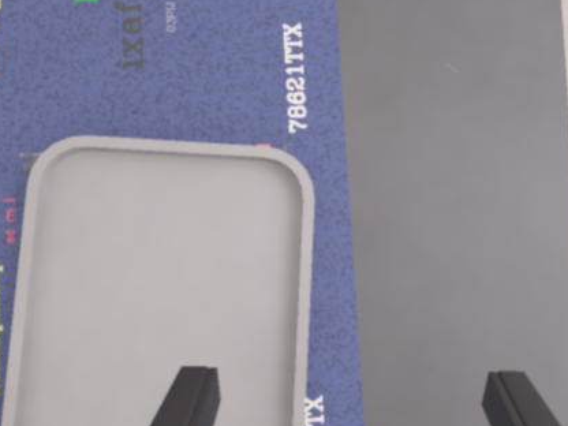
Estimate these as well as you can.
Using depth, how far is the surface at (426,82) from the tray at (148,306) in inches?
roughly 8 inches
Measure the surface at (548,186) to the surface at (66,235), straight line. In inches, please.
roughly 11 inches
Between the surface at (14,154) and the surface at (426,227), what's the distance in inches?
roughly 9 inches
